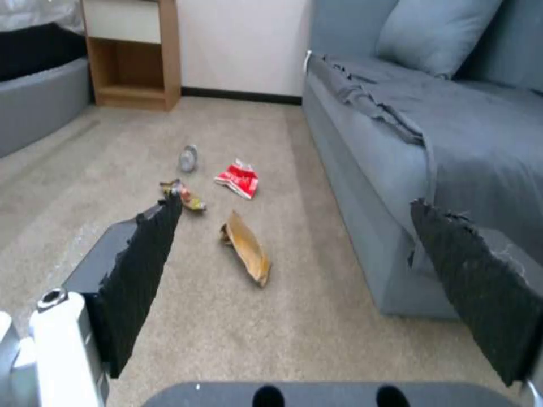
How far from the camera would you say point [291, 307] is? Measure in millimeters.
621 mm
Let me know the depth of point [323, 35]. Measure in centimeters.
161.8 cm
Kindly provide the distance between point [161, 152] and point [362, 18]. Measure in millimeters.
1255 mm
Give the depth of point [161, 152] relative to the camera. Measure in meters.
1.166 m
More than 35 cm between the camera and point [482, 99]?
Yes
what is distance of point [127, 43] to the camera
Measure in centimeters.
165.4 cm
